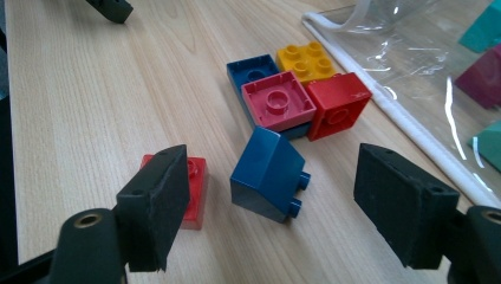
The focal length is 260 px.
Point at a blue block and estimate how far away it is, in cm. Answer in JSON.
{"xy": [268, 178], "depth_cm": 11.5}
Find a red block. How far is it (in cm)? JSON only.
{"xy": [339, 94], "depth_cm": 13.9}
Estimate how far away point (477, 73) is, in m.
0.17
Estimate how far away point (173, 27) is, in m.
0.21
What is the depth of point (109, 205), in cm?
13.4
